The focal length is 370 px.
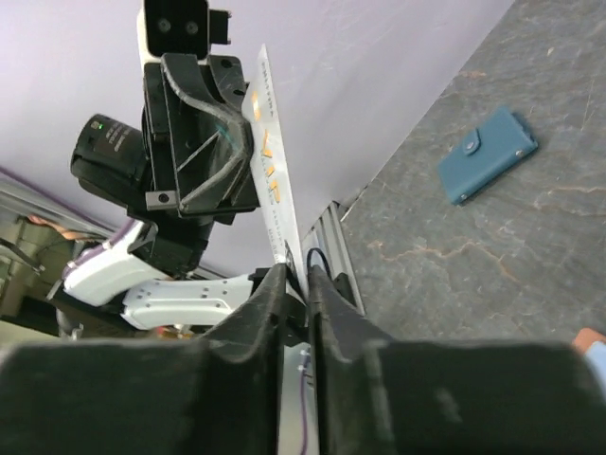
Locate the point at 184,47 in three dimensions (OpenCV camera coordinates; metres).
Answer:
(-0.082, -0.126, 0.257)

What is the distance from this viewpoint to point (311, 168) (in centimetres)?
72.7

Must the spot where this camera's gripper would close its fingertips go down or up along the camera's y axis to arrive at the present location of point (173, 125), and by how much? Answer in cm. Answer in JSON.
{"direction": "up", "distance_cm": 7.9}

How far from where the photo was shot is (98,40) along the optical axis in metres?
0.562

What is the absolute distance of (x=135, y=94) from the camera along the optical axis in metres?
0.611

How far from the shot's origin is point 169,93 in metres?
0.223

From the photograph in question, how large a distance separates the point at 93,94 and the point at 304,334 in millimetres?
518

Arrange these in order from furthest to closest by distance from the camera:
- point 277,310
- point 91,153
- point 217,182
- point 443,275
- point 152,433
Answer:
point 443,275, point 91,153, point 217,182, point 277,310, point 152,433

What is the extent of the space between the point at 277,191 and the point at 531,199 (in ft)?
1.053

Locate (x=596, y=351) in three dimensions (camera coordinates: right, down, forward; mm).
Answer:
(198, 82, 247)

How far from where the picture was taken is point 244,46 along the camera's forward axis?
60.0cm

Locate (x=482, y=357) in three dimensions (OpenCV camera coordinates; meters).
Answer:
(0.016, 0.012, 0.033)

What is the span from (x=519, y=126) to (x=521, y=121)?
0.031 m

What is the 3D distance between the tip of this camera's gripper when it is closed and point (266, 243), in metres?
0.672

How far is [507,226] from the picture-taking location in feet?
1.210

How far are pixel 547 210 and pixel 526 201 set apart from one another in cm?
2.6

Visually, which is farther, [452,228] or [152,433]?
[452,228]

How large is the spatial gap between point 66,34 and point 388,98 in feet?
1.720

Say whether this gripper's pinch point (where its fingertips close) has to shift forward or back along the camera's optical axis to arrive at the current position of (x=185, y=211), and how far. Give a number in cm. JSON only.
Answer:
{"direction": "forward", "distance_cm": 7.0}

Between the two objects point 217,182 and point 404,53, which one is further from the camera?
point 404,53

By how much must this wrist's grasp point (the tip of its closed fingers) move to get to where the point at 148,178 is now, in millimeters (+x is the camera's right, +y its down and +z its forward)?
(-121, -58, 147)

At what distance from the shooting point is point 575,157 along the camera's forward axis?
0.336 meters

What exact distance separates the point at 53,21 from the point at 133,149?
42.9 cm

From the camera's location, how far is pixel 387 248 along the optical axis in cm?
53.2

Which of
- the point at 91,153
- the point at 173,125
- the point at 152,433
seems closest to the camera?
the point at 152,433

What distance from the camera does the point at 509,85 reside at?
0.455 m

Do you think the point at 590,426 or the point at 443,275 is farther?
the point at 443,275
